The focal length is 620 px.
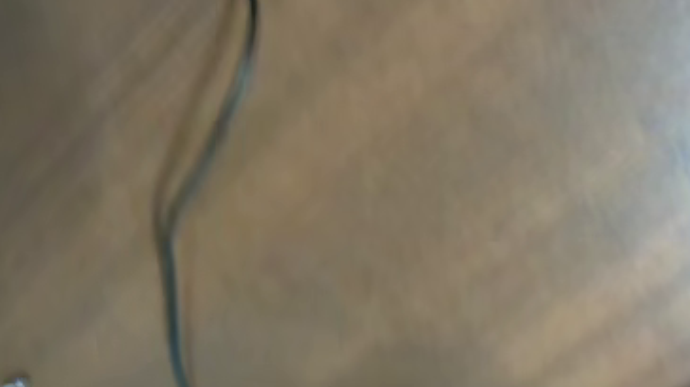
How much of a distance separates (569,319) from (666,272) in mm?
51

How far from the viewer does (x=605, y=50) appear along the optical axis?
28.3cm

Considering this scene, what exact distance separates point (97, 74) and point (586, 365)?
308 mm

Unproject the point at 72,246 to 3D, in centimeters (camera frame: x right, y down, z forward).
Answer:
(-16.7, 3.3, 37.2)

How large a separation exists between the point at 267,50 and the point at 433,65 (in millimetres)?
85

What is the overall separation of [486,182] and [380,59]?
0.081 metres

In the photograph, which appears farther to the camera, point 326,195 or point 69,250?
point 69,250

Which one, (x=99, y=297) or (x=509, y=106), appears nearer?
(x=509, y=106)

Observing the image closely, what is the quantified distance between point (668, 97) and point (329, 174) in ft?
0.538

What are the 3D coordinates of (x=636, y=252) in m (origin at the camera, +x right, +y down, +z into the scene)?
(0.142, 0.029, 0.300)

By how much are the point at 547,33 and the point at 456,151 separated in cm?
6.9

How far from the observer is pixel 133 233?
0.360 meters

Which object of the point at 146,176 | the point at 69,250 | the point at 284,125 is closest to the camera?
the point at 284,125

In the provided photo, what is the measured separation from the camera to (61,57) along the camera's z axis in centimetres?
34.4

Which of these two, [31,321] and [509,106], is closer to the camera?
[509,106]

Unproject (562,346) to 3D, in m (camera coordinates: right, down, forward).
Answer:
(0.113, 0.080, 0.319)

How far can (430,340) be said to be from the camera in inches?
13.16

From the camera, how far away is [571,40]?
0.936 feet

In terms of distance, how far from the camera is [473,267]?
1.049 feet

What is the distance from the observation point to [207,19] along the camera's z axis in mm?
321

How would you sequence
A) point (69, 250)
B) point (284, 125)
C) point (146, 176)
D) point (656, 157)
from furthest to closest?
point (69, 250) → point (146, 176) → point (284, 125) → point (656, 157)

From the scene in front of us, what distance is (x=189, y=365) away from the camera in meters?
0.373

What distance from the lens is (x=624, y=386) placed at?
1.039 feet
